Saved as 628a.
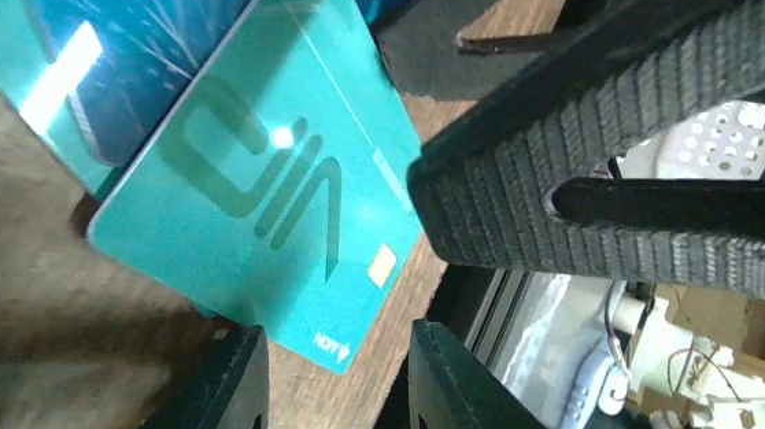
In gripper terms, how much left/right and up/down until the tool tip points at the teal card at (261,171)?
Relative to where the gripper currently aims, the teal card at (261,171) lies 1.3cm to the left and 3.3cm up.
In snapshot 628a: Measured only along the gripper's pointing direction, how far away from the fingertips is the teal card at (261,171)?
Counting only the direction the gripper points, the teal card at (261,171) is ahead of the jaw tips by 0.6cm.
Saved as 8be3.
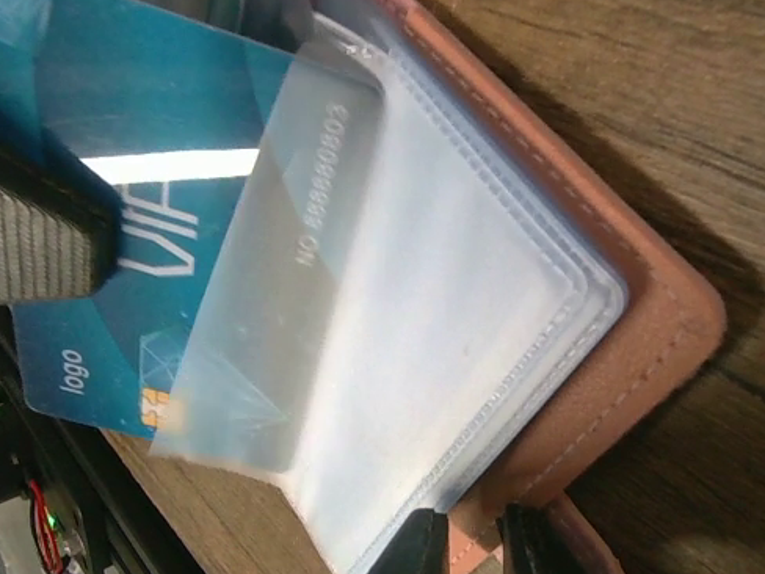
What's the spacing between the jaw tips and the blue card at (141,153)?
From the fingertips, the distance to the blue card at (141,153) comes to 7.7cm.
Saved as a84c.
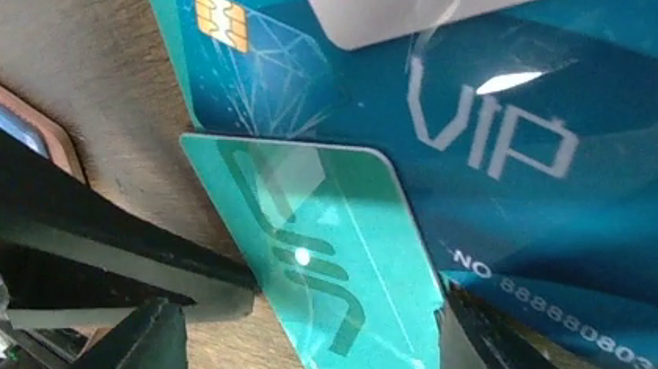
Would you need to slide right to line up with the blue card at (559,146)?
Yes
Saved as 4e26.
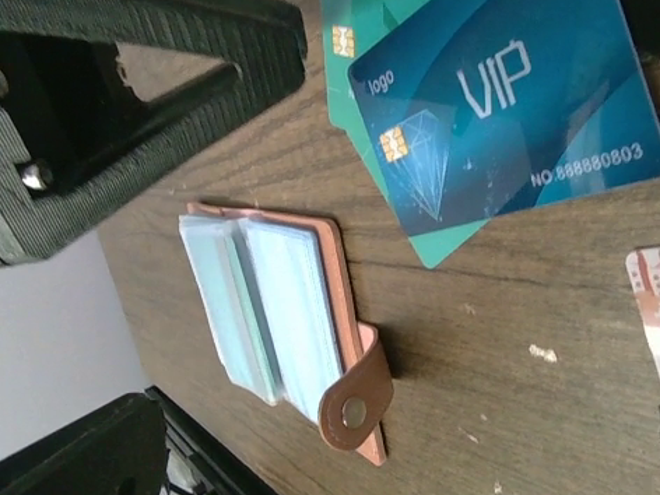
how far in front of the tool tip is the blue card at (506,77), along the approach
The along-axis distance from the fingertips to the blue card at (506,77) works out to 5.1cm.
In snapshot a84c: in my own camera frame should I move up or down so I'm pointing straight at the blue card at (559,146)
In the camera picture, the jaws need to travel toward the blue card at (559,146) by going up.
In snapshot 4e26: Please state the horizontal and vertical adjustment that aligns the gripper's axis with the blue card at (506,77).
Lining up the fingers on the blue card at (506,77) means moving them 2.0cm to the right and 5.1cm up.
